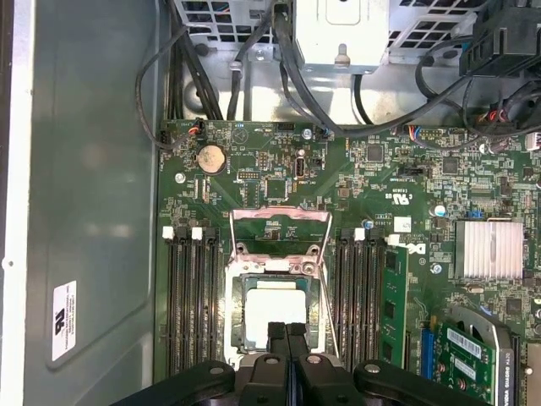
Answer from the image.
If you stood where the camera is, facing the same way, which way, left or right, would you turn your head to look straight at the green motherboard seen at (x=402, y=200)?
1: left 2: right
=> 2
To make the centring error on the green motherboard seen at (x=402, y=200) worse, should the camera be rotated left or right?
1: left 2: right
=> 1
